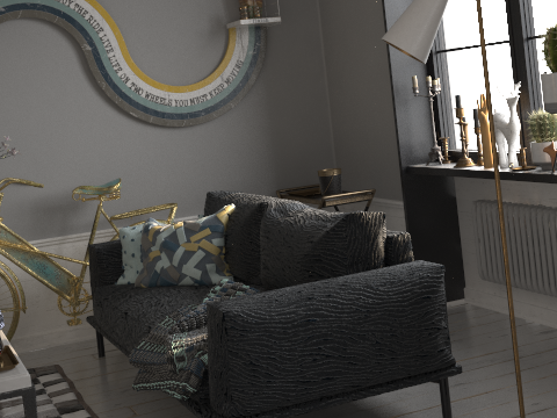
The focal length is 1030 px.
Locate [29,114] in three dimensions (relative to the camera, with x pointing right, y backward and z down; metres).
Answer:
(-1.38, -5.81, -0.53)

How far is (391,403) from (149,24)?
2892 millimetres

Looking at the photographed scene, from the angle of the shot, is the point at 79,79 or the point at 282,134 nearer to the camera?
the point at 79,79

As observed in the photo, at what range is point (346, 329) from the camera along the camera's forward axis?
3.55 meters

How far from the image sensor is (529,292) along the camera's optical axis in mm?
5148

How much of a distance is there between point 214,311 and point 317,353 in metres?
0.37

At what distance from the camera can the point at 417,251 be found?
5.62 m

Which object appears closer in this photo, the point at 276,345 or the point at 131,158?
the point at 276,345

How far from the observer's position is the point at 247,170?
20.6ft

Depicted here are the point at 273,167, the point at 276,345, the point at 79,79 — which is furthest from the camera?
the point at 273,167

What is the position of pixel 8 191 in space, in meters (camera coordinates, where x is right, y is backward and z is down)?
(-1.48, -5.81, -0.11)

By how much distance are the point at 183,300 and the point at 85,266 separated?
135 centimetres

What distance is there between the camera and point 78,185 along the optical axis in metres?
5.94

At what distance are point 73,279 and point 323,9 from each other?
7.21 feet

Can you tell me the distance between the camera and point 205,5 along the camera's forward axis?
6.12m

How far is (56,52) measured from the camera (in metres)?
5.84

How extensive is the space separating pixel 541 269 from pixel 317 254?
1432 millimetres

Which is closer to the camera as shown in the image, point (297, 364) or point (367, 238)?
point (297, 364)

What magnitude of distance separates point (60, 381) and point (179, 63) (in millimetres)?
2008

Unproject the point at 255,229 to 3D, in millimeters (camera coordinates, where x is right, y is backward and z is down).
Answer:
(-101, -4725, 89)

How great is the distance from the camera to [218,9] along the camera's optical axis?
242 inches

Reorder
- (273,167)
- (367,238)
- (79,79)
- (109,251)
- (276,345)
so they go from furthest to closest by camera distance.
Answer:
1. (273,167)
2. (79,79)
3. (109,251)
4. (367,238)
5. (276,345)

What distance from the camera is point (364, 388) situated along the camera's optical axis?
365cm
